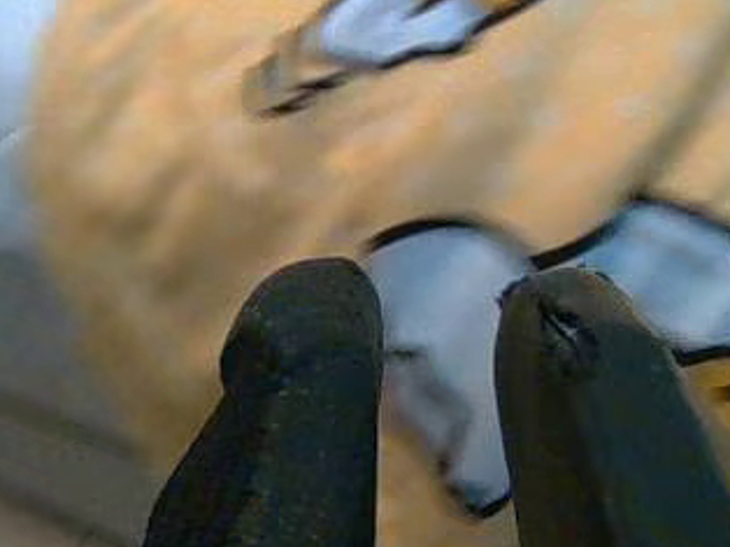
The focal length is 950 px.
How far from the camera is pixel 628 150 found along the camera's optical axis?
0.32 meters

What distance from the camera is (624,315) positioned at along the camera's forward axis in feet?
0.26

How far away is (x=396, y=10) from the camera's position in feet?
1.25

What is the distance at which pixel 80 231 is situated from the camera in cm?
44.4

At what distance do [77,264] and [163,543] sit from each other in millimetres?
408

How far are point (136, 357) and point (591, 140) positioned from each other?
0.24 metres

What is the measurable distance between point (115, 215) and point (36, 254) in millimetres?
70

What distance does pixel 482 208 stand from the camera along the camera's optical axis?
0.34m

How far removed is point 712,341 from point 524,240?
0.235ft

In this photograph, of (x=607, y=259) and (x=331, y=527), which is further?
(x=607, y=259)

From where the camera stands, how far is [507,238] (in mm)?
339

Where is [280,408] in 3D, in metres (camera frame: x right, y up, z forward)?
(-0.006, -0.010, 0.071)

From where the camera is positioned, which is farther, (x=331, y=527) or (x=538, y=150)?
(x=538, y=150)

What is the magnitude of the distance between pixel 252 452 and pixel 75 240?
402 mm

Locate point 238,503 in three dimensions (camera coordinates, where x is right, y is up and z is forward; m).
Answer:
(-0.009, -0.016, 0.064)

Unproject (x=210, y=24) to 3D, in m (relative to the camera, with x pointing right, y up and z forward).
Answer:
(-0.070, 0.112, 0.422)

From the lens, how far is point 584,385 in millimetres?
72

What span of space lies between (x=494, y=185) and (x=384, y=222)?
4.6 cm

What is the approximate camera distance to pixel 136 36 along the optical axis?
436 mm

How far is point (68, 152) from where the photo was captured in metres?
0.44
